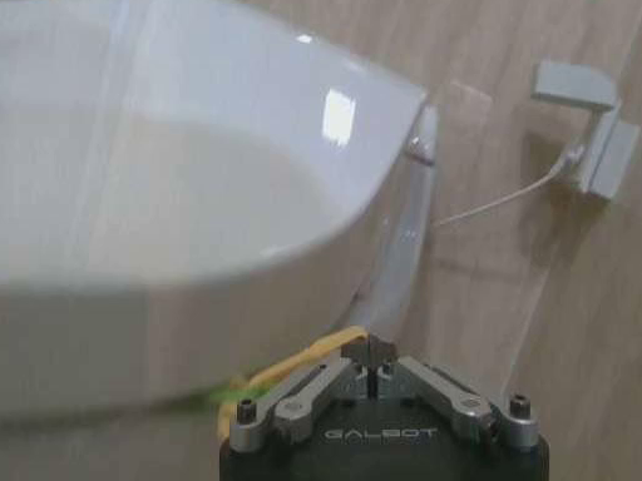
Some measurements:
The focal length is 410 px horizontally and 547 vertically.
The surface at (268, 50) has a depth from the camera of 428 millimeters.
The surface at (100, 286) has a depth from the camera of 151 millimeters.
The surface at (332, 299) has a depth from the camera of 267 millimeters.
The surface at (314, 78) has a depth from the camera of 393 millimeters.
